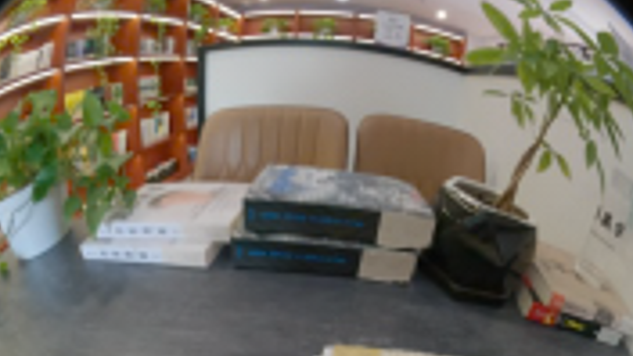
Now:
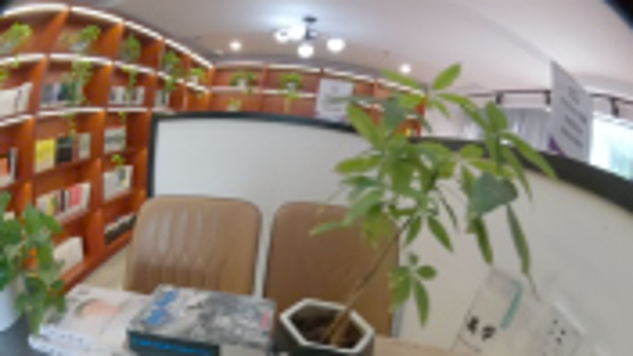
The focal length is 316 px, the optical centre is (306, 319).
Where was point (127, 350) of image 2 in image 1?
[239, 231]
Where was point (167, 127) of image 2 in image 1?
[217, 56]
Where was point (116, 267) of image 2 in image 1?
hidden
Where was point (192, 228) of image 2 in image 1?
[269, 137]
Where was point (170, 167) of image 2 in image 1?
[224, 95]
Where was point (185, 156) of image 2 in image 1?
[240, 83]
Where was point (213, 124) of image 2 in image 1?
[269, 50]
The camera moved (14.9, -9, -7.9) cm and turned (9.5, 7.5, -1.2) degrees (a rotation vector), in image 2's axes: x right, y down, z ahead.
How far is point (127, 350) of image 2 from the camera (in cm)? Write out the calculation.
Same point in image 1: (239, 231)
Lens distortion: too large to triangulate
Estimated depth ≈ 41.0 cm
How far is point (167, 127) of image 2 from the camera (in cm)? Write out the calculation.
Same point in image 1: (217, 56)
Lens distortion: too large to triangulate
Estimated depth ≈ 116.4 cm
